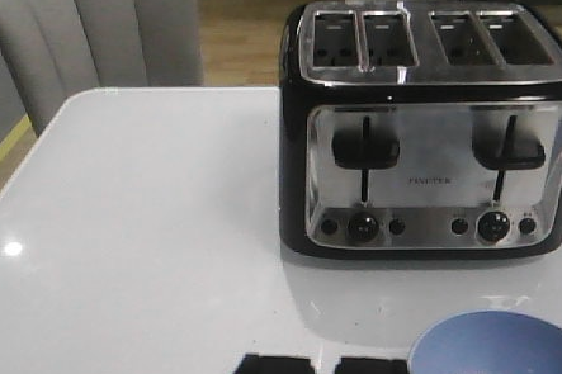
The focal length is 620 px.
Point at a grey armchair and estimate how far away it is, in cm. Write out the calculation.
Pixel: (69, 38)
Endpoints: (5, 59), (200, 45)
Span in pixels = √((200 - 5)² + (59 - 45)²) = 196 px
Real span ≈ 46.4 cm
Depth = focal length · real span / span in pixels = 620 · 46.4 / 196 = 146.8 cm
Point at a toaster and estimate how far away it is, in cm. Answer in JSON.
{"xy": [435, 117], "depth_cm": 48.9}
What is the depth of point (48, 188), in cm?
69.1
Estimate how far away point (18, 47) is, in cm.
129.3
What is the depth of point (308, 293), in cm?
55.4
